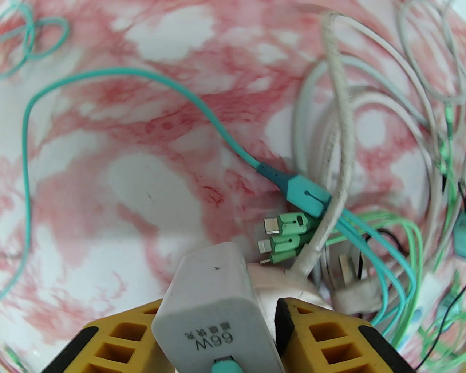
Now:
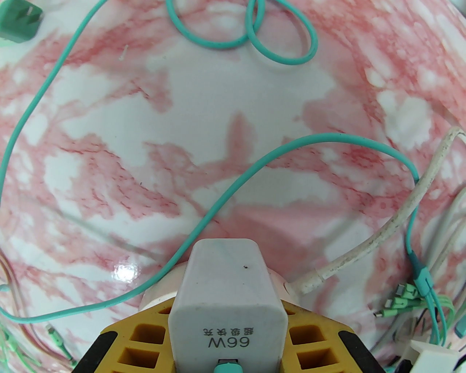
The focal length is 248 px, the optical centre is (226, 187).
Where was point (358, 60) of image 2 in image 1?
[101, 22]
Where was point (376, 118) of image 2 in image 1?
[125, 54]
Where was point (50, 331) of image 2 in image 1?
[6, 350]
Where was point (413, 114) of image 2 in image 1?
[178, 25]
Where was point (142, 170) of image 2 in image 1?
out of view
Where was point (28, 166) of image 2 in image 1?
out of view
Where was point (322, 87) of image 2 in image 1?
[71, 62]
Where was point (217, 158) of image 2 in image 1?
[20, 153]
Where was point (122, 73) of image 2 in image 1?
out of view
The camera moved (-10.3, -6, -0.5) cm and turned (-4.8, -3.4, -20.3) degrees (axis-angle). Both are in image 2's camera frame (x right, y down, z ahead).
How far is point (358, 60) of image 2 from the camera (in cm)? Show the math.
Match in image 1: (101, 22)
Lens distortion: too large to triangulate
Depth by eye ≈ 10.8 cm
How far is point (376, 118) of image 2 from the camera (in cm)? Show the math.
Match in image 1: (125, 54)
Lens distortion: too large to triangulate
Depth by eye ≈ 11.4 cm
